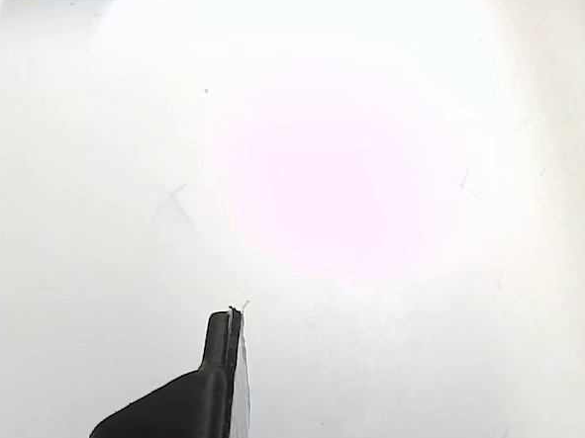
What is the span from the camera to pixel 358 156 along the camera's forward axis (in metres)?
0.27

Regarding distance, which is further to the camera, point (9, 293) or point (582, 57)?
point (582, 57)

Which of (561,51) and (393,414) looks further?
(561,51)

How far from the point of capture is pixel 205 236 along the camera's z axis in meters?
0.25

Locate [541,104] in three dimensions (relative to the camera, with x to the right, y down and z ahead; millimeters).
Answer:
(114, -53, 292)

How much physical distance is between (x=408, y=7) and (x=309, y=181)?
0.349 feet

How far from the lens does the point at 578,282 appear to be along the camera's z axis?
258 millimetres

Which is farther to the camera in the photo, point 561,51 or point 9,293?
point 561,51

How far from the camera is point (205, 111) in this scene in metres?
0.27

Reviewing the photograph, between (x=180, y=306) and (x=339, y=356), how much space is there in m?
0.06

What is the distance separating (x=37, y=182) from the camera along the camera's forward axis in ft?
0.82

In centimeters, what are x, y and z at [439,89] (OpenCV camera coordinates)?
(6.4, -5.6, 28.7)

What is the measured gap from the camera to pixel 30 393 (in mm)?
217

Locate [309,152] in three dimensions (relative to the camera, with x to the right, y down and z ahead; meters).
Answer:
(0.007, -0.026, 0.267)

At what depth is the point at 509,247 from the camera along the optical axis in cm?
26.0

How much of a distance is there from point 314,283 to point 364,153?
0.191ft

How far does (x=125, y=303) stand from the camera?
0.769 ft

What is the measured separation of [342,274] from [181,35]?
12.5cm

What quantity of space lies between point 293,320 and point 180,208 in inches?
2.32

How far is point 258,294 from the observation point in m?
0.24

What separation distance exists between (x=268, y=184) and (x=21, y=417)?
0.13 m
